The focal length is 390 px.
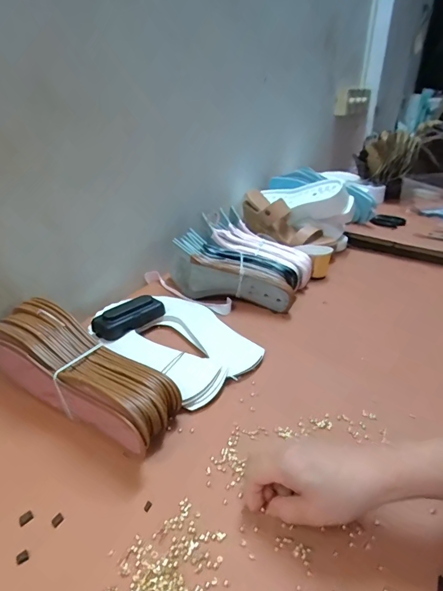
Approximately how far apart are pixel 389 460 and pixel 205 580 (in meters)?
0.167

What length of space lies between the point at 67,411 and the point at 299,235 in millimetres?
570

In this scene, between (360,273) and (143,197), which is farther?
(360,273)

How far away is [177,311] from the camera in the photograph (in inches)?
24.01

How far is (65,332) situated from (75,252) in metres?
0.216

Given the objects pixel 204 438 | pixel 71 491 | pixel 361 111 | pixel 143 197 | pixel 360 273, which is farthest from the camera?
pixel 361 111

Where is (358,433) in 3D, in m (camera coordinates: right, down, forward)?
(0.150, 0.151, 0.426)

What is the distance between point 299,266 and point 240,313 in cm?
14.2

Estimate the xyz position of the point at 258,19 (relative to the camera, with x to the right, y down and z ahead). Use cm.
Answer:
(11.4, -83.9, 118.9)

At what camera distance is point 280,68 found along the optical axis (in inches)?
50.73

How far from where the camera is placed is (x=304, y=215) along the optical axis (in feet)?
2.863

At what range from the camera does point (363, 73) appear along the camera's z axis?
1.681 m

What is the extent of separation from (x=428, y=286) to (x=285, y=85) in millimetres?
910

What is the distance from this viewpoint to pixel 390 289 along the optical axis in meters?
0.768

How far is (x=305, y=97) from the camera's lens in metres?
1.329

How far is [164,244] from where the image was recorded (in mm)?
735

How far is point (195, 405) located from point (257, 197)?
551 mm

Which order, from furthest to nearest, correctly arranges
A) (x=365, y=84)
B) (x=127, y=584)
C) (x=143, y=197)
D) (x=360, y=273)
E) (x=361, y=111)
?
(x=365, y=84) → (x=361, y=111) → (x=360, y=273) → (x=143, y=197) → (x=127, y=584)

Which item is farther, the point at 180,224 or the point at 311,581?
the point at 180,224

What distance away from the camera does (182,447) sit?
40.9 cm

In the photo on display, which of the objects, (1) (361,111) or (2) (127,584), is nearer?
(2) (127,584)

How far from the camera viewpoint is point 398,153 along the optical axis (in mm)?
1054

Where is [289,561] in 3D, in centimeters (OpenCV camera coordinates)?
(5.5, 21.3, 31.4)
